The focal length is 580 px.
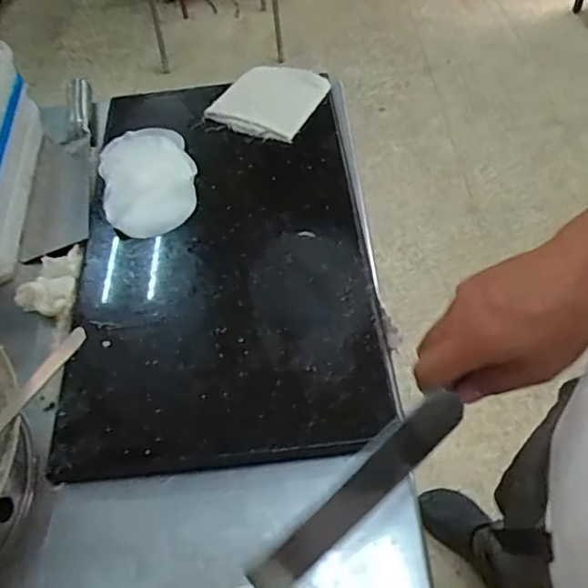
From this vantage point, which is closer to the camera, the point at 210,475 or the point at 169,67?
the point at 210,475

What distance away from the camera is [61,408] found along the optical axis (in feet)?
1.748

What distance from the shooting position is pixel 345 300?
1.915 feet

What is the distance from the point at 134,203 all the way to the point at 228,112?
0.629ft

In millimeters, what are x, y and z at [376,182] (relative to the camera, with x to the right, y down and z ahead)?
(286, -387, 2007)

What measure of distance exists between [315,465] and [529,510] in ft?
1.118

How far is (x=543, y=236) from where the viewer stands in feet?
6.036

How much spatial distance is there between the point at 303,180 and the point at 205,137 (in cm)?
16.4

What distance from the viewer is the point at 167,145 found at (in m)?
0.749

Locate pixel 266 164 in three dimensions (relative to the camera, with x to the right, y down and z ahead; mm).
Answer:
(-35, -161, 718)

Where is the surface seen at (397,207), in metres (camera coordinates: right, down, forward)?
(0.346, -0.288, 1.937)

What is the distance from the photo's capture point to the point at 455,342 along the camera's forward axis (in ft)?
1.240

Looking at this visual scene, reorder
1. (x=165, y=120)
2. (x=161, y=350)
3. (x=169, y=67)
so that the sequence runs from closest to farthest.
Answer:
(x=161, y=350)
(x=165, y=120)
(x=169, y=67)

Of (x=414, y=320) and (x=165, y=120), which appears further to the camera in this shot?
(x=414, y=320)

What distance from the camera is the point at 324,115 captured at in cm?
76.8

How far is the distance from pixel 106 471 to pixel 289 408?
169 millimetres

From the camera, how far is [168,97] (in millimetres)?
804

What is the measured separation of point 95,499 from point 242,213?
336mm

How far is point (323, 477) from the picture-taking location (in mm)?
491

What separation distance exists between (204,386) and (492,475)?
40.14 inches

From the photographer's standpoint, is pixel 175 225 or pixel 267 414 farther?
pixel 175 225

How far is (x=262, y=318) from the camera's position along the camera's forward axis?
0.577 metres

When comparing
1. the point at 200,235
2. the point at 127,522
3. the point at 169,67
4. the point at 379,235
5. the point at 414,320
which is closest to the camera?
the point at 127,522
